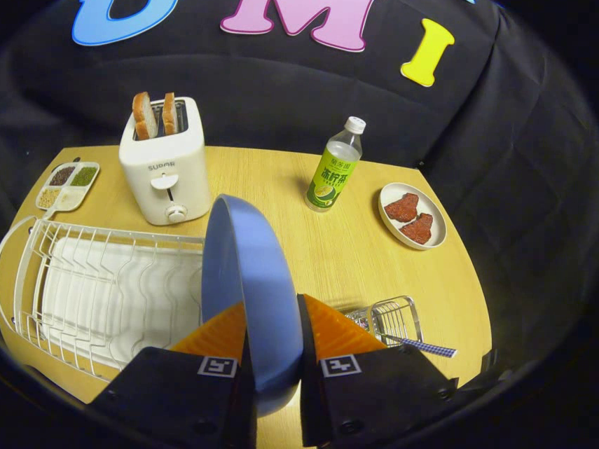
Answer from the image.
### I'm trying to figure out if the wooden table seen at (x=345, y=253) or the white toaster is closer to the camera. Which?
It looks like the white toaster is nearer.

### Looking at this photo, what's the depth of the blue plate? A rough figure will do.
10 cm.

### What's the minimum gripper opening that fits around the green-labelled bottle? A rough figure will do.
6 cm

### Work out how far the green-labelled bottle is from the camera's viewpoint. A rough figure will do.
I'd estimate 35 cm.

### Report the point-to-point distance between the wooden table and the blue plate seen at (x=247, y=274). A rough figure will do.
I'd say 31 cm.

